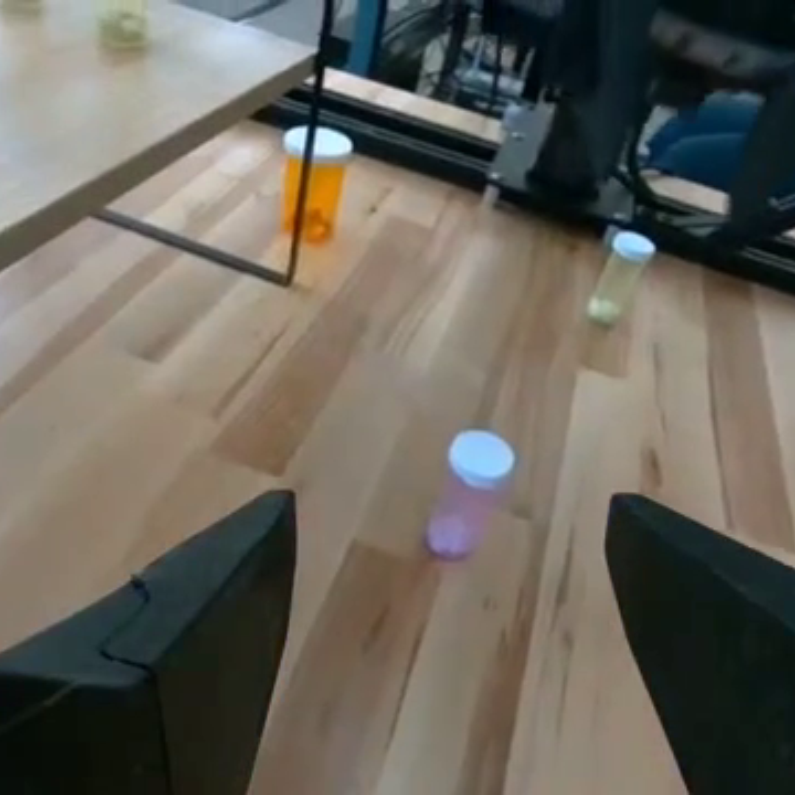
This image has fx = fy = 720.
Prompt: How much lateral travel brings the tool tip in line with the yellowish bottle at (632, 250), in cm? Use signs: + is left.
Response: -13.9

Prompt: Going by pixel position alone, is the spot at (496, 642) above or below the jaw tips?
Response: below

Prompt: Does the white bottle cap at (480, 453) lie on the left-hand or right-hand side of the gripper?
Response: right

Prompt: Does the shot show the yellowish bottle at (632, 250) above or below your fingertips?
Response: above

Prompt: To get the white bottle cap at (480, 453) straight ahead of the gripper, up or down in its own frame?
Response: down

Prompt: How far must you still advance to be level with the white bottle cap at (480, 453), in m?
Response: 0.173

